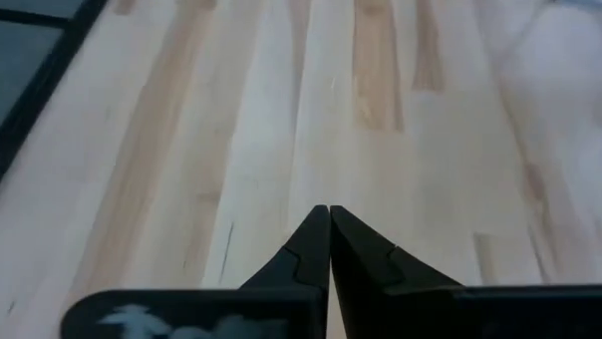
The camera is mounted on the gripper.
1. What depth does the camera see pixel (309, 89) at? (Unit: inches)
10.8 in
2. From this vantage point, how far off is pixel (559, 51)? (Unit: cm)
33.0 cm
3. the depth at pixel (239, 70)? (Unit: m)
0.277 m
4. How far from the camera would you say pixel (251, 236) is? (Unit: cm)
21.2 cm
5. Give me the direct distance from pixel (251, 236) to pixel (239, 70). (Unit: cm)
14.6 cm
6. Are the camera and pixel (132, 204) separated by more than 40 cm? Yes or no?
No
